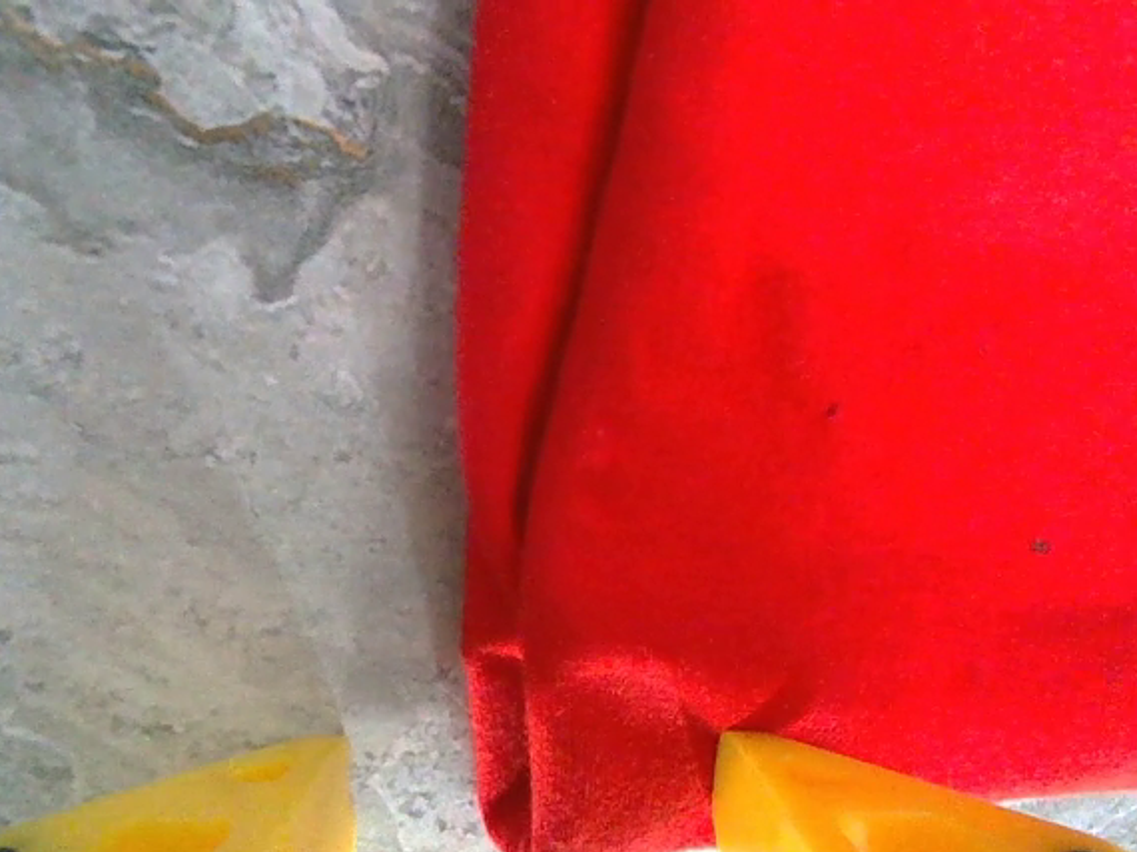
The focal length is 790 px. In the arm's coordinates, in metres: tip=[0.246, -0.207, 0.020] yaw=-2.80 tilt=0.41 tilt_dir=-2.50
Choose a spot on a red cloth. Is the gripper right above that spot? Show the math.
Red cloth: pixel (806, 298)
Going straight down, the gripper lands at: (537, 774)
Error right in the picture: about 0.032 m
Error up in the picture: about 0.054 m
Picture right, in the arm's axes = (cos(yaw), sin(yaw)) = (cos(-2.80), sin(-2.80)) = (-0.942, -0.335)
Picture up, in the arm's axes = (-sin(yaw), cos(yaw)) = (0.335, -0.942)
Move = error right * picture right + error up * picture up = 0.032 * (-0.942, -0.335) + 0.054 * (0.335, -0.942) = (-0.012, -0.062) m
New position = tip + move = (0.246, -0.207) + (-0.012, -0.062) = (0.234, -0.269) m
Length of the move = sqrt((-0.012)^2 + (-0.062)^2) = 0.063 m
Lined up (within 0.02 m)? 0.063 >= 0.02, so no
